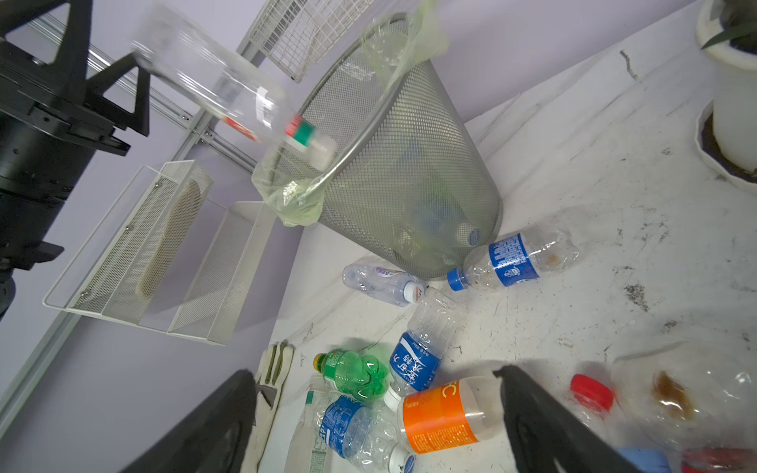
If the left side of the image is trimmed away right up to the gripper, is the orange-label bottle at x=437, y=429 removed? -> No.
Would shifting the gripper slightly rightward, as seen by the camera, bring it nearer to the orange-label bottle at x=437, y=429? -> Yes.
